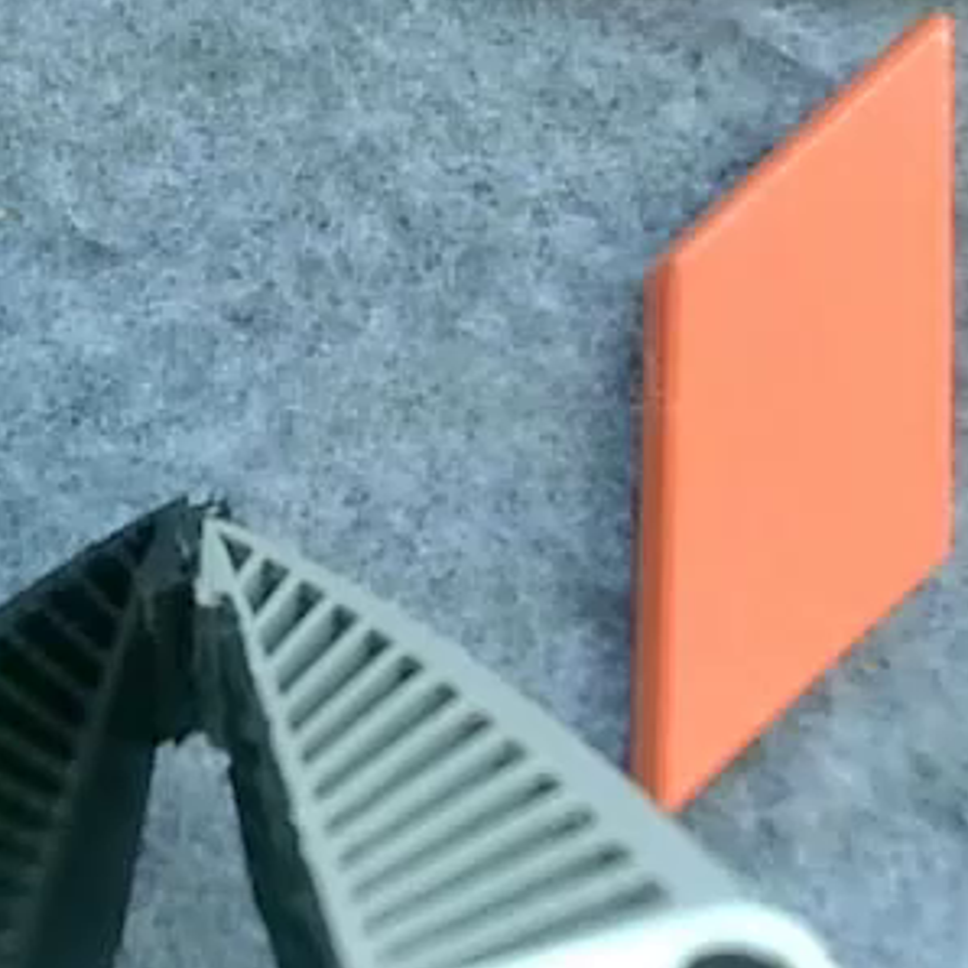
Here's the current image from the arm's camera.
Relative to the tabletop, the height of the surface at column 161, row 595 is 1.7 centimeters.
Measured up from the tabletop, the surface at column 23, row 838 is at 4.2 centimeters.
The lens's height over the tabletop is 13.5 centimeters.
